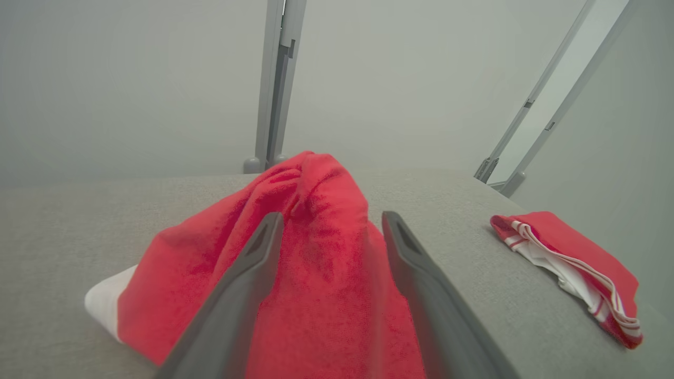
| distance camera to the point at <556, 64> (meters) | 0.852 |
| distance to the point at <546, 68> minus distance to the point at <79, 126> (meters) | 0.471 |
| Distance (the point at <480, 150>, the point at <487, 172>) (meters) | 0.111 |
